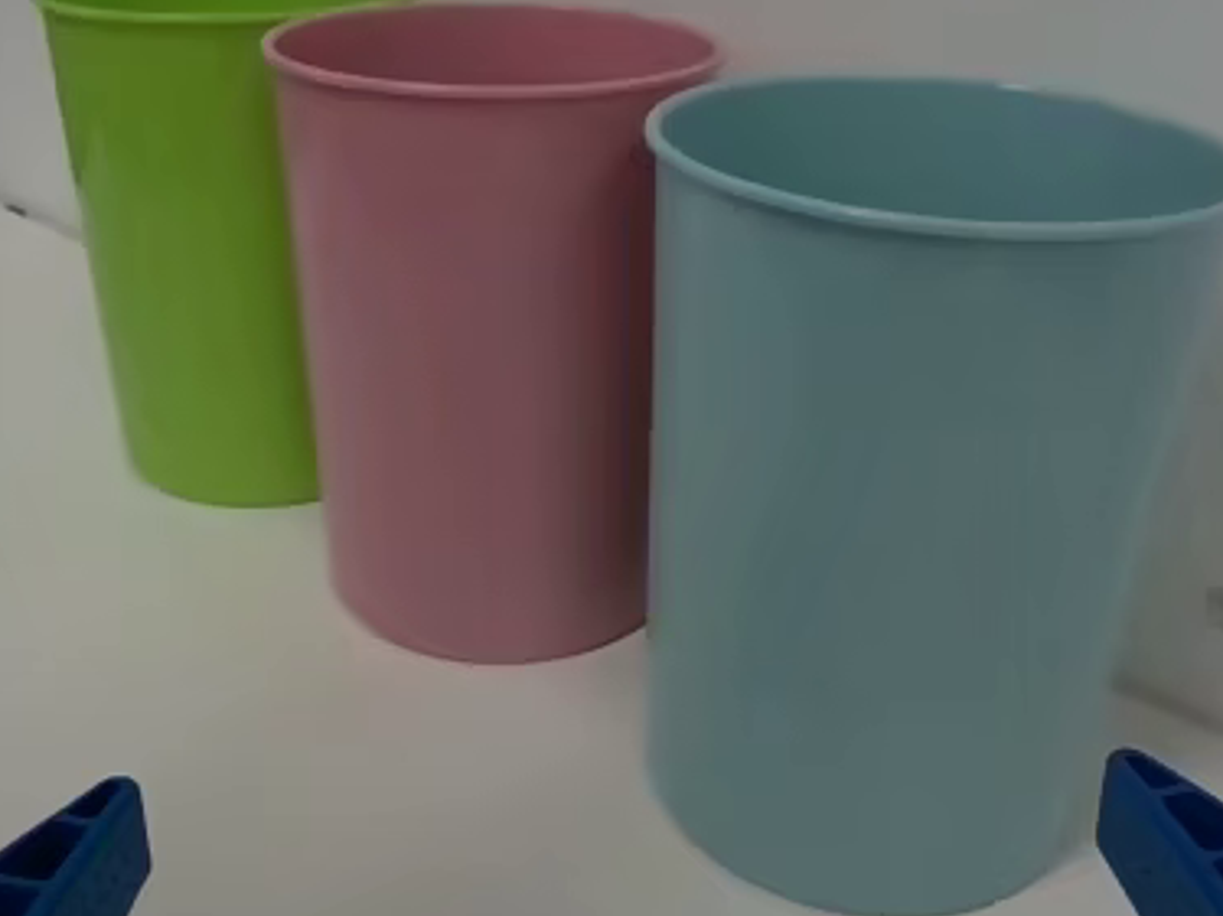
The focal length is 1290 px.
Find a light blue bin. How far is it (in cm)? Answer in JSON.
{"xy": [914, 418], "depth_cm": 31.3}
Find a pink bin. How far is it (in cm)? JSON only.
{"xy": [474, 239], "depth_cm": 41.5}
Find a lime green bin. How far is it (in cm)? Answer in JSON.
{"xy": [171, 122], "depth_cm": 50.8}
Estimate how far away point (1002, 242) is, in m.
0.286
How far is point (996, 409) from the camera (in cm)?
30.9
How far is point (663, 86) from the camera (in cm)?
41.1
